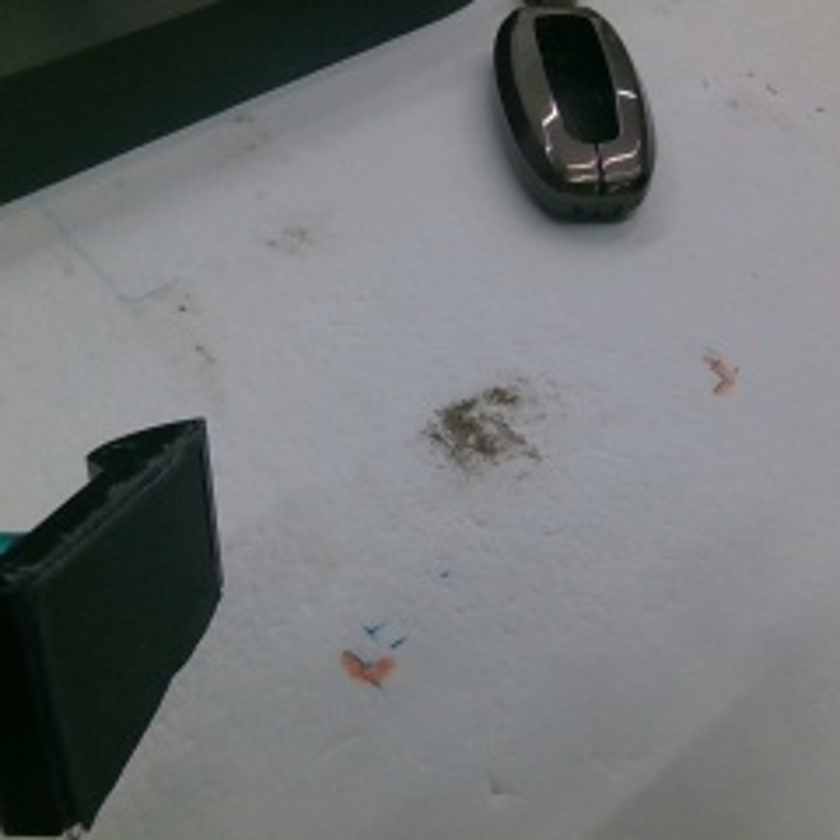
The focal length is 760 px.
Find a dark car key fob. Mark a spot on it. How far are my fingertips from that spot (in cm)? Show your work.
Where the fingertips would meet: pixel (527, 470), depth: about 11.4 cm
Dark car key fob: pixel (572, 96), depth: about 20.8 cm
Ahead = object depth - fingertip depth = 20.8 - 11.4 = 9.4 cm
Right of the fingertips: about 2.0 cm
Down from the fingertips: about -9.6 cm
Total distance = sqrt(ahead^2 + right^2 + down^2) = sqrt(9.4^2 + 2.0^2 + (-9.6)^2) = 13.6 cm
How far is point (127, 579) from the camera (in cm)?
7.5
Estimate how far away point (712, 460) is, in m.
0.160
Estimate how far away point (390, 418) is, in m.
0.163
